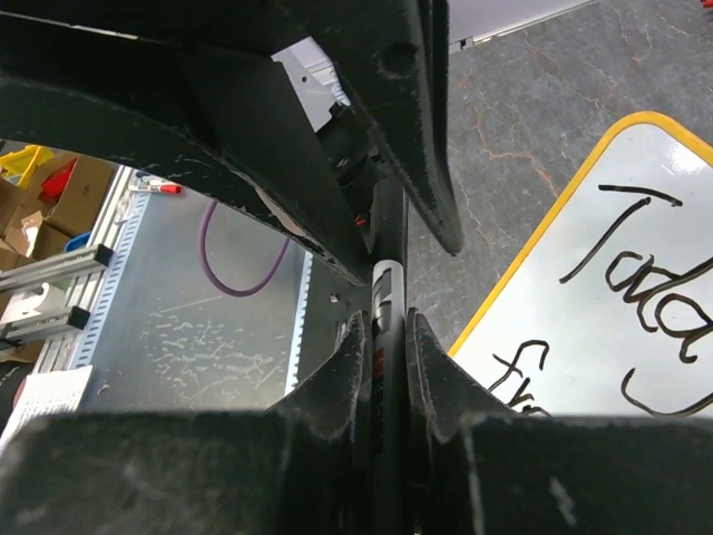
Question: Say the depth of the point at (66, 331).
Answer: Approximately 74.5 centimeters

Question: Range to the point at (646, 239)?
Answer: Approximately 23.0 centimeters

Question: In this picture, how far from the camera is the point at (31, 183)?
Answer: Approximately 265.8 centimeters

Question: From where the camera stands, is the point at (633, 334) or the point at (127, 348) closer?
Answer: The point at (633, 334)

Question: Guess how far the point at (212, 163) is from the lens.
Answer: Approximately 11.3 centimeters

